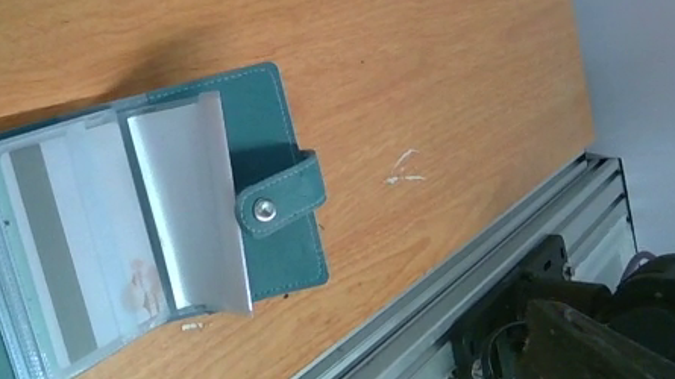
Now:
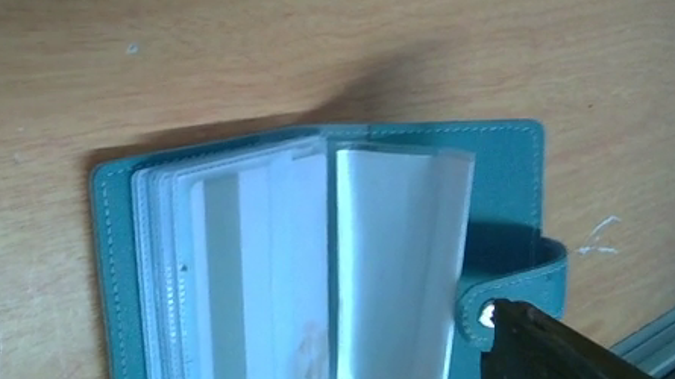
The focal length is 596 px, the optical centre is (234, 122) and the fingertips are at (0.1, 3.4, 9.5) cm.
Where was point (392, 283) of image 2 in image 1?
[194, 212]
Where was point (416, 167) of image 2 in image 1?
[188, 115]
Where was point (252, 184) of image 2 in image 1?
[53, 150]
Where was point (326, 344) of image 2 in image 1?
[157, 277]
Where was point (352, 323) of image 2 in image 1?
[175, 255]
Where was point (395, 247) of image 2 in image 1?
[188, 183]
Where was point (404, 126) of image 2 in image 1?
[173, 87]
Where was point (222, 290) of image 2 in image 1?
[46, 238]
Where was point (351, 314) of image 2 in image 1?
[172, 248]
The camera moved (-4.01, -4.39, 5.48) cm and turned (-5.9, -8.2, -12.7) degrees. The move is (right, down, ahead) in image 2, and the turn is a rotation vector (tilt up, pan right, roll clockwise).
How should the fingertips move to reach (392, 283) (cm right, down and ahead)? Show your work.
Match in image 1: (194, 212)
Lens distortion: small
With the camera's turn undone = (194, 212) rotated by (5.9, 8.2, 12.7) degrees = (267, 149)
Parallax in y = 149 - 283 = -134 px
Pixels from centre = 149 - 122 = 27 px
Depth = (focal length × move down - pixels from centre × move ahead) / parallax = (596 × (-4.39) - 27 × 5.48) / (-134) = (-2616.44 - 147.96) / (-134) = -2764.4 / (-134) = 20.6 cm
Right of the camera = (x - centre x) × depth / focal length = (392 - 234) × 20.6 / 596 = 5.5 cm
Down from the camera = (y - centre y) × depth / focal length = (283 - 122) × 20.6 / 596 = 5.6 cm
Offset = (right, down, depth) - fingertips = (5.5, 5.6, 20.6) - (0.1, 3.4, 9.5) = (5.4, 2.2, 11.1) cm
Between the fingers? no
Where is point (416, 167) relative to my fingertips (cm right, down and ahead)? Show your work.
Match in image 1: (188, 115)
Lens distortion: small
With the camera's turn undone = (188, 115) rotated by (5.9, 8.2, 12.7) degrees = (282, 53)
Parallax in x = 282 - 416 = -134 px
Pixels from centre = 282 - 234 = 48 px
Depth = (focal length × move right - pixels from centre × move ahead) / parallax = (596 × (-4.01) - 48 × 5.48) / (-134) = (-2389.96 - 263.04) / (-134) = -2653 / (-134) = 19.8 cm
Right of the camera = (x - centre x) × depth / focal length = (416 - 234) × 19.8 / 596 = 6.0 cm
Down from the camera = (y - centre y) × depth / focal length = (167 - 122) × 19.8 / 596 = 1.5 cm
Offset = (right, down, depth) - fingertips = (6.0, 1.5, 19.8) - (0.1, 3.4, 9.5) = (5.9, -1.9, 10.3) cm
Between the fingers? no
